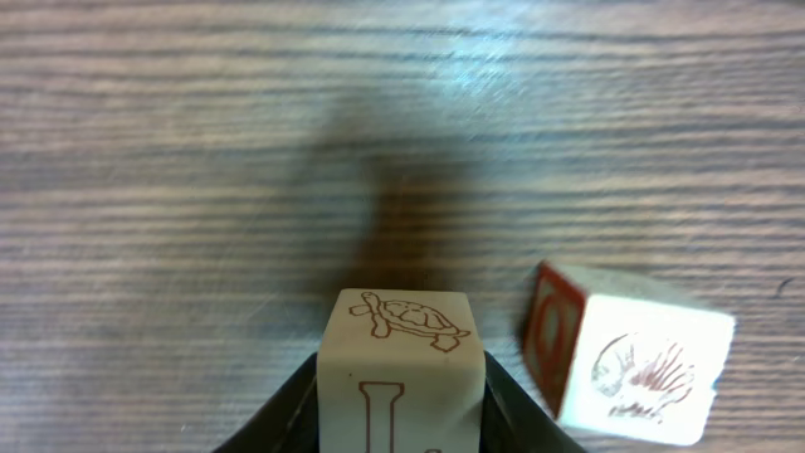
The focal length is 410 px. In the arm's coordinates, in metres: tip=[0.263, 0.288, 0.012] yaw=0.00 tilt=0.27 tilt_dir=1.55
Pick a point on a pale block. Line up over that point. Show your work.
Pale block: pixel (400, 366)
Going straight down, the gripper lands at: (397, 374)
Gap right in the image ≈ 0.000 m
Gap up in the image ≈ 0.012 m
Image right, in the arm's axes = (cos(yaw), sin(yaw)) = (cos(0.00), sin(0.00)) = (1.000, 0.000)
Image up, in the arm's axes = (-sin(yaw), cos(yaw)) = (0.000, 1.000)
Move = gap right × image right + gap up × image up = 0.000 × (1.000, 0.000) + 0.012 × (0.000, 1.000) = (0.000, 0.012) m
Goal = tip + move = (0.263, 0.288) + (0.000, 0.012) = (0.263, 0.300) m
Length of the move = √(0.000² + 0.012²) = 0.012 m
Lined up before moving (within 0.02 m)? 0.012 < 0.02, so yes
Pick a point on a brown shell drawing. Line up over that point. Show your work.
Brown shell drawing: pixel (644, 376)
Going straight down, the gripper lands at: (397, 374)
Gap right in the image ≈ 0.050 m
Gap up in the image ≈ 0.006 m
Image right, in the arm's axes = (cos(yaw), sin(yaw)) = (cos(0.00), sin(0.00)) = (1.000, 0.000)
Image up, in the arm's axes = (-sin(yaw), cos(yaw)) = (0.000, 1.000)
Move = gap right × image right + gap up × image up = 0.050 × (1.000, 0.000) + 0.006 × (0.000, 1.000) = (0.050, 0.006) m
Goal = tip + move = (0.263, 0.288) + (0.050, 0.006) = (0.313, 0.294) m
Length of the move = √(0.050² + 0.006²) = 0.050 m
Lined up before moving (within 0.02 m)? 0.050 ≥ 0.02, so no
